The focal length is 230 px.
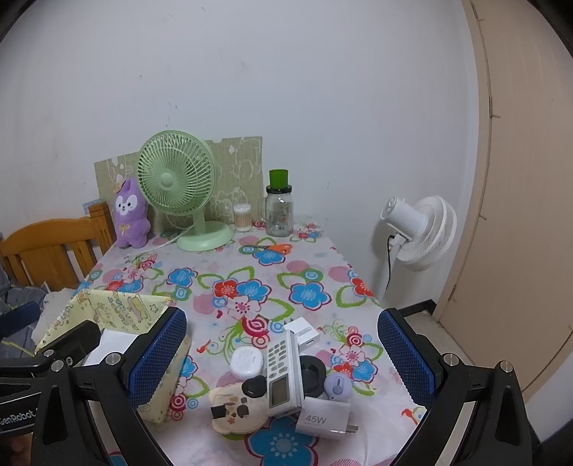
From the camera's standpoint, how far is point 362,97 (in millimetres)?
670

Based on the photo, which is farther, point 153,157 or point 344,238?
point 344,238

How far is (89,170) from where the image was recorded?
0.566 meters

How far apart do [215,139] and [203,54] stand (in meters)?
0.293

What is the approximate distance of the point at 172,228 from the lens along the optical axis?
0.727m

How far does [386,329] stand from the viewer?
97 millimetres

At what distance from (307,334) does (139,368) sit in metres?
0.287

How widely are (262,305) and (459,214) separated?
1147 millimetres

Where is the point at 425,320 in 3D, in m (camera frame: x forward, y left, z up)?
(1.206, -0.899, -0.551)

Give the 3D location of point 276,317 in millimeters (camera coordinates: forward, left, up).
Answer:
(379, 18, -145)

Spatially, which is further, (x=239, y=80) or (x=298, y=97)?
(x=298, y=97)

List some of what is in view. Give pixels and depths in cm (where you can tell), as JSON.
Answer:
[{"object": "round white case", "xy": [246, 362], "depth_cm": 27.3}, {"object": "black ring", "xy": [313, 370]}, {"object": "white remote", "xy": [281, 372], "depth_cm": 24.7}, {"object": "white fan", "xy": [417, 231], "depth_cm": 70.0}, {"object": "beige bear-shaped case", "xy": [237, 405], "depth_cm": 22.0}]

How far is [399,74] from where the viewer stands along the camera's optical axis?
0.644 m

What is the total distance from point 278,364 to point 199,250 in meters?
0.422

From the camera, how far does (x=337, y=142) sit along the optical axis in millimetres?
726

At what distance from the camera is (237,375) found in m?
0.260

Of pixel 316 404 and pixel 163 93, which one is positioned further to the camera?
pixel 163 93

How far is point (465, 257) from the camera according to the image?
96.5 centimetres
